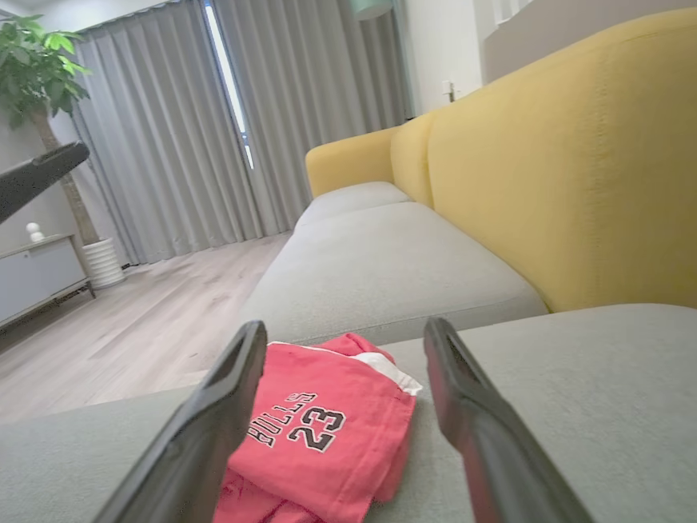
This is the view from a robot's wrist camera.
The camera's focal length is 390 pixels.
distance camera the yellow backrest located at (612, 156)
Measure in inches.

19.7 inches from the camera.

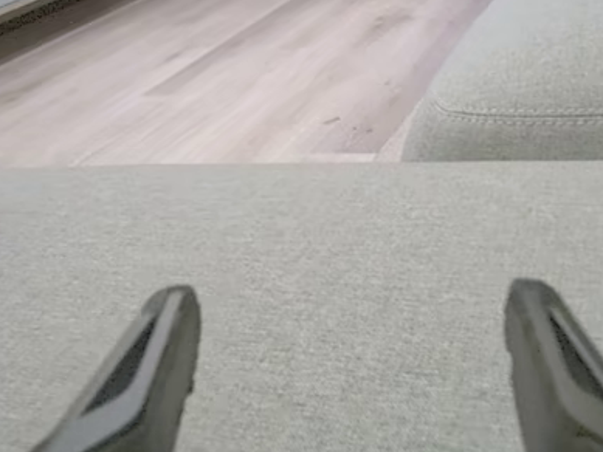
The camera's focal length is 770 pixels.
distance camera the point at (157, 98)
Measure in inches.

70.3 inches from the camera.

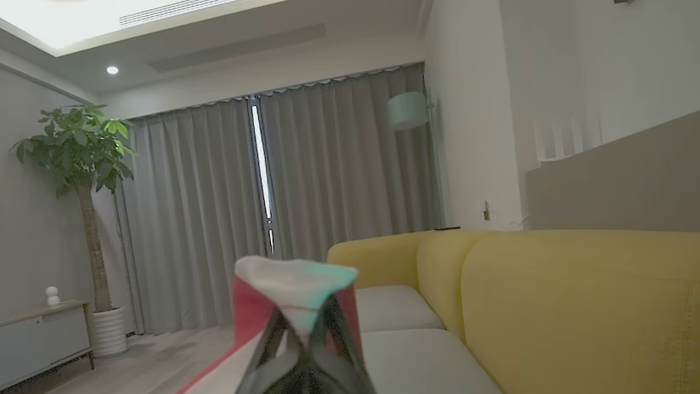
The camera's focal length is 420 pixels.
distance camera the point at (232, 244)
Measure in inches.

145.5 inches from the camera.

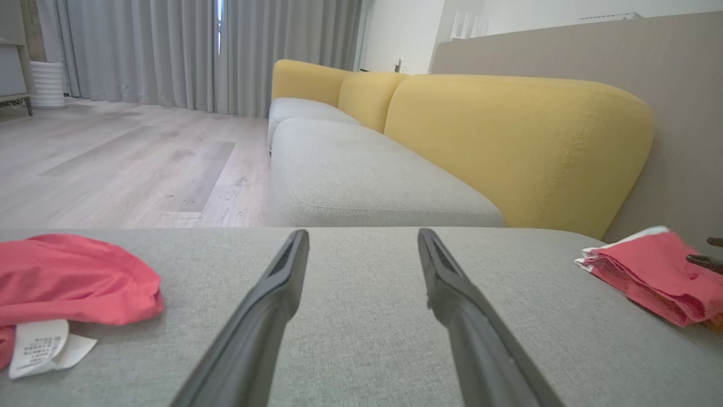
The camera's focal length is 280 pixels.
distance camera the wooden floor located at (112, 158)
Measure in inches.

54.8 inches from the camera.

